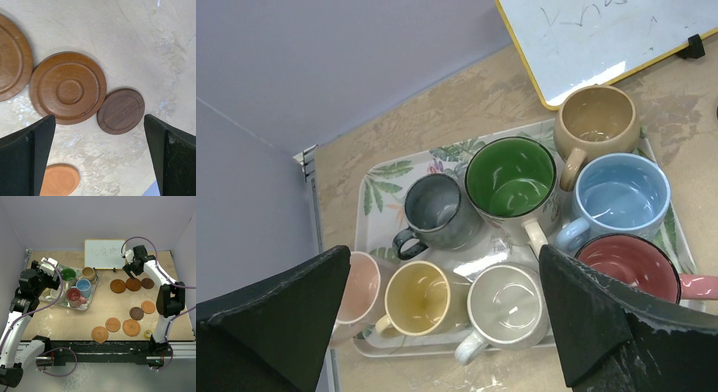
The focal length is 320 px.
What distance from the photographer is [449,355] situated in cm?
41.3

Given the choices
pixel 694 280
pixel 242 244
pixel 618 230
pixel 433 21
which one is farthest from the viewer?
pixel 433 21

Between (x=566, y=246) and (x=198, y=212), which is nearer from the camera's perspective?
(x=566, y=246)

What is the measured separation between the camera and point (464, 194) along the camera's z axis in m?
0.39

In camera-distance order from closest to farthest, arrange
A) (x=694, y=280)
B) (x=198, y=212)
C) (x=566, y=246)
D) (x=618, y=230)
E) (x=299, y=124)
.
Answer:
(x=694, y=280) < (x=618, y=230) < (x=566, y=246) < (x=198, y=212) < (x=299, y=124)

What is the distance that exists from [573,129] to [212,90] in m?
0.57

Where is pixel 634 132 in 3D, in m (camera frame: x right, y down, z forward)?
(0.198, -0.076, 0.360)

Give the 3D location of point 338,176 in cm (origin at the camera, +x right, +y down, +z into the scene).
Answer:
(-23.6, -4.2, 60.7)

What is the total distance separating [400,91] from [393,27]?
0.13 metres

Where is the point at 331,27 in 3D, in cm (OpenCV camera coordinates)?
(-20.3, -26.8, 49.2)

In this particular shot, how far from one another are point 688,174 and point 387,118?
1.657ft

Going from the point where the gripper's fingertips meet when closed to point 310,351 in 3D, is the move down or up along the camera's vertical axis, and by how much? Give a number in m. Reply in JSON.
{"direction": "down", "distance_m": 0.027}

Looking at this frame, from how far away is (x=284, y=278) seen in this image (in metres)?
0.10

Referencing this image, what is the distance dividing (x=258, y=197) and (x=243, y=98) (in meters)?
0.17

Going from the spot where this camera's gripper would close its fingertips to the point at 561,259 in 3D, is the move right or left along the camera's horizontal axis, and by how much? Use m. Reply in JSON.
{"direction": "right", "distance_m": 0.046}

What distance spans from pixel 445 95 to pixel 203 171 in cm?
40.4

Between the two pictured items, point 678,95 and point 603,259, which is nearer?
point 603,259

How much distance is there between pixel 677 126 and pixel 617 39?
14.9 cm

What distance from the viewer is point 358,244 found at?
0.51 m

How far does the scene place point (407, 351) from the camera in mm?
427

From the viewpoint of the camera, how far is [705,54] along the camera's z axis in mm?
431

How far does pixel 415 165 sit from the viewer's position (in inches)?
21.51

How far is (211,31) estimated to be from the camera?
17.52 inches

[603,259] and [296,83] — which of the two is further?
[296,83]

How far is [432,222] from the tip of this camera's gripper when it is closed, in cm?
31.2

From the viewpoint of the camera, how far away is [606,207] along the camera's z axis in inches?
16.12

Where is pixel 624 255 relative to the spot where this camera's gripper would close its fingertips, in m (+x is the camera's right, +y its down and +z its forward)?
(0.168, 0.031, 0.162)
